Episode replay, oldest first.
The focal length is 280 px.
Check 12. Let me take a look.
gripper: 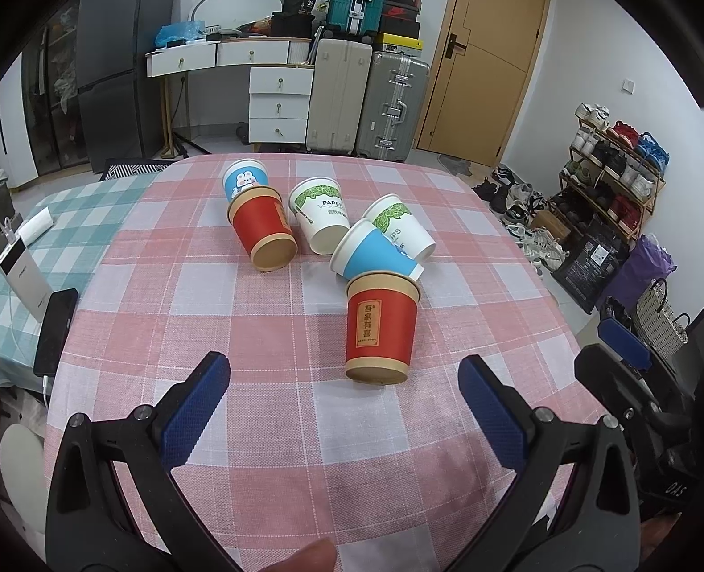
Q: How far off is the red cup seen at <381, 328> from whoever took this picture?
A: About 21.5 cm from the camera.
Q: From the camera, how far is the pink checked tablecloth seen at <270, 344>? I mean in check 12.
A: Its depth is about 25.0 cm.
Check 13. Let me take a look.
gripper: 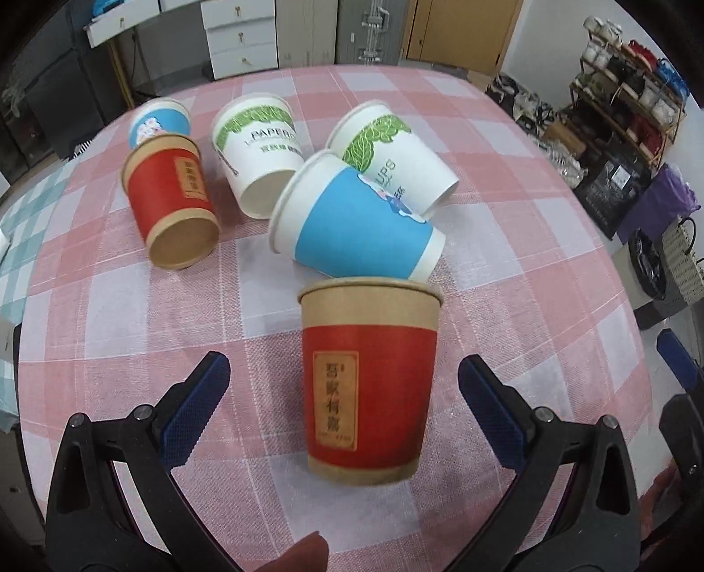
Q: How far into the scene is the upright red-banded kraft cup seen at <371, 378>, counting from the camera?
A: I'd say 9.8 cm.
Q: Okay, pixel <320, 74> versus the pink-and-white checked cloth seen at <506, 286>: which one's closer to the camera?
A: The pink-and-white checked cloth seen at <506, 286>, it seems.
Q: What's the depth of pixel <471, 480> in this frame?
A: Roughly 13.2 cm.
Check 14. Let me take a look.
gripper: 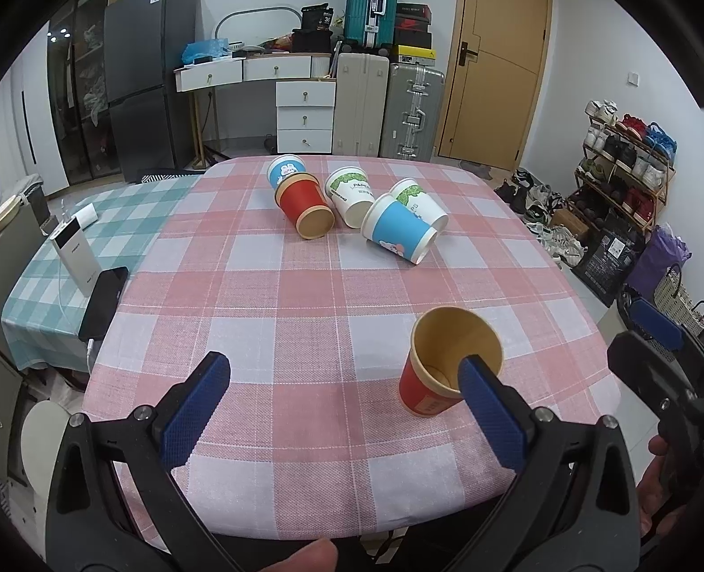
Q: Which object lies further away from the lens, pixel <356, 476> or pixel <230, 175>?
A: Pixel <230, 175> sits farther back.
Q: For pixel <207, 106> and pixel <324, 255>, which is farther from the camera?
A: Looks like pixel <207, 106>.
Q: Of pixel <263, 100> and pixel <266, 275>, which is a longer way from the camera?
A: It's pixel <263, 100>.
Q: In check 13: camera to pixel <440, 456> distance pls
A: I'd estimate 13.9 cm.
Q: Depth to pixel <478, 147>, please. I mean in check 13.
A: I'd estimate 27.3 cm.
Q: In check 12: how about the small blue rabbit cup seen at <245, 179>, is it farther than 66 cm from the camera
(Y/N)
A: N
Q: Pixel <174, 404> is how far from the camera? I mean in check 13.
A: Pixel <174, 404> sits about 7.0 cm away.
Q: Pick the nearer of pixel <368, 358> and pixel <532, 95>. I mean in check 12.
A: Pixel <368, 358>, I think.
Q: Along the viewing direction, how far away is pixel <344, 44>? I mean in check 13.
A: I'd estimate 98.7 cm.
